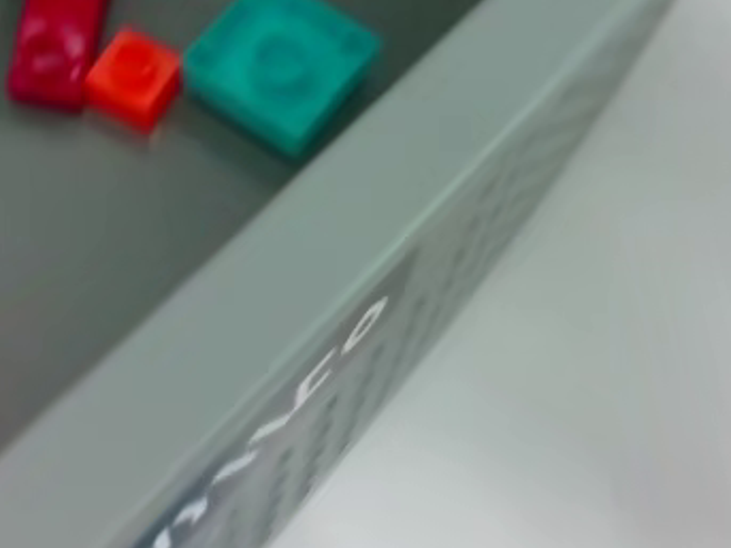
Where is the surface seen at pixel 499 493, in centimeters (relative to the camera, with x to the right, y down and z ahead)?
(2.6, 4.3, 25.6)

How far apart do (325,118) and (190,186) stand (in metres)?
0.032

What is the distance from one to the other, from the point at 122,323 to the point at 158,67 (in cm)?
5.5

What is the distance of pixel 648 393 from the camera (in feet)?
0.886

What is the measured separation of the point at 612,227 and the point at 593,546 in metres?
0.070

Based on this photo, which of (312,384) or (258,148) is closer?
(312,384)

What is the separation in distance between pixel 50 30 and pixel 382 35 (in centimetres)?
7.5

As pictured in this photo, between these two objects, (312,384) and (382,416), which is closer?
(312,384)

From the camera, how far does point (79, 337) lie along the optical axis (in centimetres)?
25.4

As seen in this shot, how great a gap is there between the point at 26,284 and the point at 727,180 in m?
0.155

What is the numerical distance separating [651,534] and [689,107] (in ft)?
0.332

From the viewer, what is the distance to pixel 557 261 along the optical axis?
0.916ft

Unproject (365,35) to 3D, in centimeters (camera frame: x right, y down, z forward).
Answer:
(0.0, -5.2, 27.9)

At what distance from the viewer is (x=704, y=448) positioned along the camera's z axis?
267 mm

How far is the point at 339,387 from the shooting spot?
0.560 ft

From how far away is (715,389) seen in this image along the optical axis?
27.3cm

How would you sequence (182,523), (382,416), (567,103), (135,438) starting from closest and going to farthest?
(135,438) → (182,523) → (567,103) → (382,416)

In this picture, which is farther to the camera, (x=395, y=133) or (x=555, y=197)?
(x=555, y=197)

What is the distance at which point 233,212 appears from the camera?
270 mm

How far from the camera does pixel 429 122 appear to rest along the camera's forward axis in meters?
0.105

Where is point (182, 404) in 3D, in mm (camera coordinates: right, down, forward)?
(-13, 9, 92)

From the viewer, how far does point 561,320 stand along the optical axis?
0.898 ft

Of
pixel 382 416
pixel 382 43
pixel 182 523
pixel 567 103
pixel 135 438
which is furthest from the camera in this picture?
pixel 382 43
